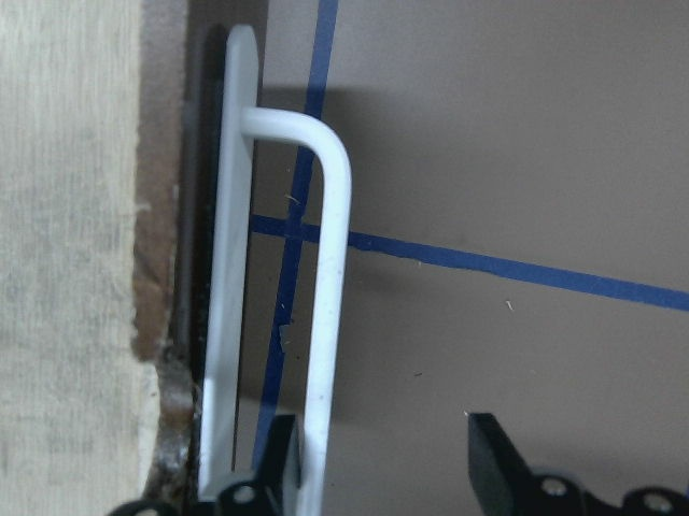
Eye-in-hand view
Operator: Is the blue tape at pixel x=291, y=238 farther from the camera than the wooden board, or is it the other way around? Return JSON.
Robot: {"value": "blue tape"}
